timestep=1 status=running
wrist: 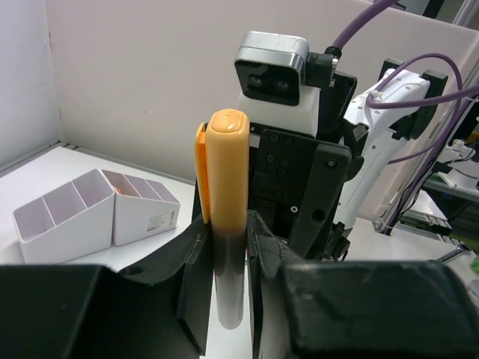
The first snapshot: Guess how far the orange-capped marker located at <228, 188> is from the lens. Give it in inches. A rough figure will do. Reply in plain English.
The orange-capped marker located at <228, 188> appears at a camera distance of 4 inches.
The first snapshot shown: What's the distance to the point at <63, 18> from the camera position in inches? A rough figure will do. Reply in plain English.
From where the picture was taken, the point at <63, 18> is about 30 inches away.
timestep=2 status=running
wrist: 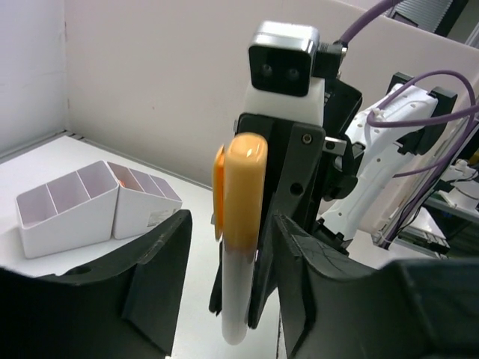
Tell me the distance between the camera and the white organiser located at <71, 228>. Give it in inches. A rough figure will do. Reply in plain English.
The white organiser located at <71, 228> sits 20 inches from the camera.
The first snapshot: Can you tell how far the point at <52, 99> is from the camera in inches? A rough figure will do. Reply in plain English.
The camera is separated from the point at <52, 99> by 34 inches.
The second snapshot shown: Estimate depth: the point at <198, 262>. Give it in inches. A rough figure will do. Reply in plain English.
The range from the camera to the point at <198, 262> is 24 inches.
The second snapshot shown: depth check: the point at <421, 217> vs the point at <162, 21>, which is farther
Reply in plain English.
Checking the point at <421, 217> against the point at <162, 21>, the farther from the camera turns out to be the point at <421, 217>.
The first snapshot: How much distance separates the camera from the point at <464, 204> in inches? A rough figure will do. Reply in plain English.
Looking through the camera, the point at <464, 204> is about 61 inches away.
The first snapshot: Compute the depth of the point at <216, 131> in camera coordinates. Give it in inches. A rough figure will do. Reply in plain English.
Relative to the camera, the point at <216, 131> sits at a depth of 4 inches.
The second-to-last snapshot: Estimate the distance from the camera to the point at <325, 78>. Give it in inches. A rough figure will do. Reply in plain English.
Relative to the camera, the point at <325, 78> sits at a depth of 7 inches.
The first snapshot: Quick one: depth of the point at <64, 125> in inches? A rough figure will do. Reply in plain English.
The photo places the point at <64, 125> at a depth of 36 inches.
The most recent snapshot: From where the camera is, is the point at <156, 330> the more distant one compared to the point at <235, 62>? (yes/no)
no
